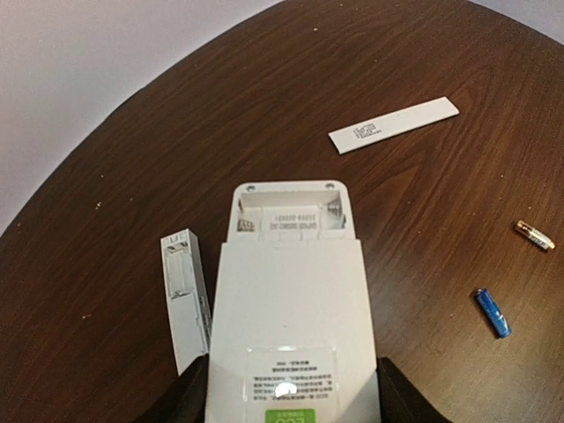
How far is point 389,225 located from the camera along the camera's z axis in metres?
0.240

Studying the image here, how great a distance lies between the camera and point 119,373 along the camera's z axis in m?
0.219

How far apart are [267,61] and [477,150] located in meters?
0.303

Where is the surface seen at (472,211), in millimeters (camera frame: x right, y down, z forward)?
(162, -8, 230)

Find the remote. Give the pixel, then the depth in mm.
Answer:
(291, 291), 100 mm

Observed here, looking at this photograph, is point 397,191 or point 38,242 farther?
point 38,242

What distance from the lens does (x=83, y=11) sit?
29.8 centimetres

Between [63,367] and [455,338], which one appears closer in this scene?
[455,338]

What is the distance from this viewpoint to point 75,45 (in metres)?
0.323

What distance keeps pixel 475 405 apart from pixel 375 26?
50.2 centimetres

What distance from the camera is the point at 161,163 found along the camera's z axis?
327 millimetres

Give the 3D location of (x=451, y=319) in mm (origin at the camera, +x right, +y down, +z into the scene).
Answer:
(123, 75, 195)

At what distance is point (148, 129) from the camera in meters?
0.367

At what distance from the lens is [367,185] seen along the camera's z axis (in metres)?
0.261

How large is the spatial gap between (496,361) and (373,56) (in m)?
0.378

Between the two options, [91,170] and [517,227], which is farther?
[91,170]

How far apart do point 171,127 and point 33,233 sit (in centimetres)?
27.3

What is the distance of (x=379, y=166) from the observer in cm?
26.8
